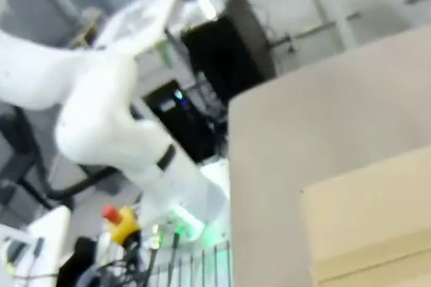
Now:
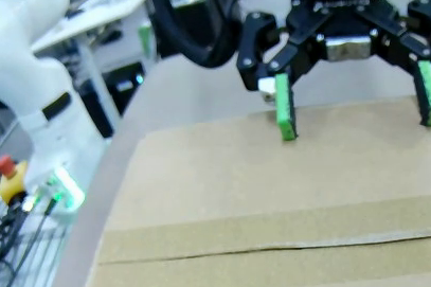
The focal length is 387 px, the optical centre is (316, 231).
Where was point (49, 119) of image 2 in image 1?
[163, 170]
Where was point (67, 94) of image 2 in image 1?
[171, 146]
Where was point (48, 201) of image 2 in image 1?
[172, 236]
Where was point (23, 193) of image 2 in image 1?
[137, 233]
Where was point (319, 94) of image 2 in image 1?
[388, 110]
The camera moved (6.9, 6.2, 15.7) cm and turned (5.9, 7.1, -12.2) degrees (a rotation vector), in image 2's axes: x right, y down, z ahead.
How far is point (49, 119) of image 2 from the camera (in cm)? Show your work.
Match in image 1: (163, 170)
Lens distortion: too large to triangulate
Depth by eye ~ 45.8 cm
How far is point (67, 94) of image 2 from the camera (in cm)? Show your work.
Match in image 1: (171, 146)
Lens distortion: too large to triangulate
Depth by eye ~ 47.1 cm
